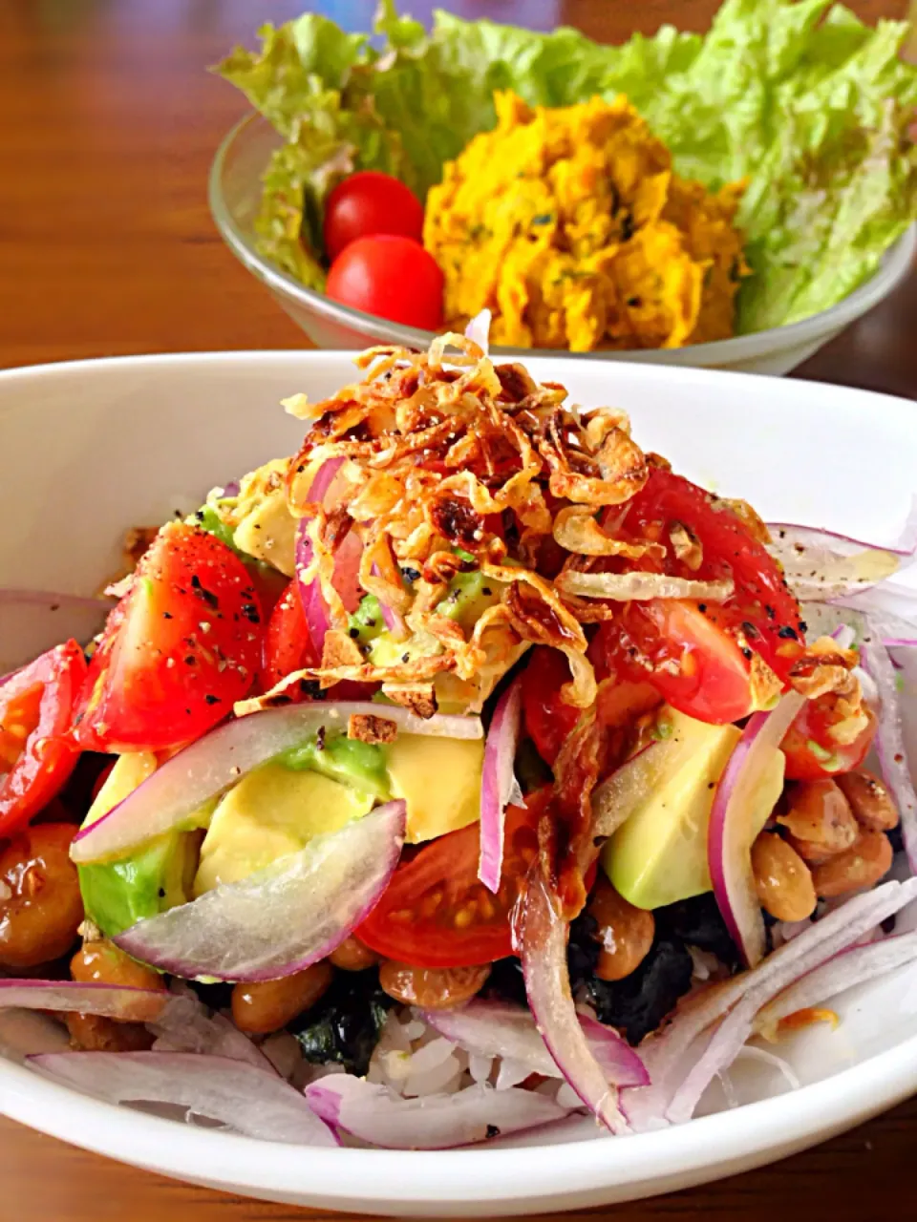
[request] Longest visible extent of the sliced red onion seen at x=231, y=767? Report lengths in inches. Roughly is fine. Return JSON.
[reply] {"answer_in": 2}
[request] Estimate the distance that separates the avocado slice seen at x=680, y=815 and the sliced red onion seen at x=231, y=767. Report lengths in inches. Roughly is fine. Return JSON.
[reply] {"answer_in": 2}
[request] Tell me how wide the mashed pumpkin is. Report lengths in inches. Roughly is fine. Return JSON.
[reply] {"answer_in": 3}
